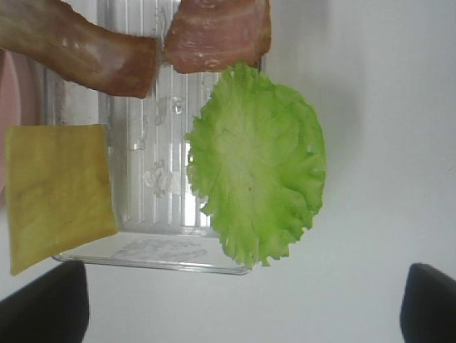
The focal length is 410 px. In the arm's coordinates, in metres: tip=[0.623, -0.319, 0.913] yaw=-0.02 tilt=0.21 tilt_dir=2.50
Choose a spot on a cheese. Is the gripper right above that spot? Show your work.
Cheese: pixel (56, 191)
Going straight down, the gripper lands at: (275, 196)
Error right in the picture ~ -0.134 m
Error up in the picture ~ -0.008 m
Picture right, in the arm's axes = (cos(yaw), sin(yaw)) = (cos(-0.02), sin(-0.02)) = (1.000, -0.020)
Picture up, in the arm's axes = (-sin(yaw), cos(yaw)) = (0.020, 1.000)
Move = error right * picture right + error up * picture up = -0.134 * (1.000, -0.020) + (-0.008) * (0.020, 1.000) = (-0.134, -0.005) m
New position = tip + move = (0.623, -0.319) + (-0.134, -0.005) = (0.489, -0.324) m
Distance to move = sqrt((-0.134)**2 + (-0.005)**2) = 0.134 m
Lined up (within 0.02 m)? 0.134 >= 0.02, so no
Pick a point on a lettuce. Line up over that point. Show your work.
Lettuce: pixel (259, 162)
Going straight down, the gripper lands at: (275, 196)
Error right in the picture ~ -0.010 m
Error up in the picture ~ 0.016 m
Picture right, in the arm's axes = (cos(yaw), sin(yaw)) = (cos(-0.02), sin(-0.02)) = (1.000, -0.020)
Picture up, in the arm's axes = (-sin(yaw), cos(yaw)) = (0.020, 1.000)
Move = error right * picture right + error up * picture up = -0.010 * (1.000, -0.020) + 0.016 * (0.020, 1.000) = (-0.010, 0.016) m
New position = tip + move = (0.623, -0.319) + (-0.010, 0.016) = (0.613, -0.303) m
Distance to move = sqrt((-0.010)**2 + 0.016**2) = 0.019 m
Already lined up (within 0.02 m)? 0.019 < 0.02, so yes
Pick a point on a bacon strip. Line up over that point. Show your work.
Bacon strip: pixel (73, 46)
Going straight down, the gripper lands at: (275, 196)
Error right in the picture ~ -0.134 m
Error up in the picture ~ 0.078 m
Picture right, in the arm's axes = (cos(yaw), sin(yaw)) = (cos(-0.02), sin(-0.02)) = (1.000, -0.020)
Picture up, in the arm's axes = (-sin(yaw), cos(yaw)) = (0.020, 1.000)
Move = error right * picture right + error up * picture up = -0.134 * (1.000, -0.020) + 0.078 * (0.020, 1.000) = (-0.132, 0.081) m
New position = tip + move = (0.623, -0.319) + (-0.132, 0.081) = (0.491, -0.238) m
Distance to move = sqrt((-0.132)**2 + 0.081**2) = 0.155 m
Already lined up (within 0.02 m)? 0.155 >= 0.02, so no
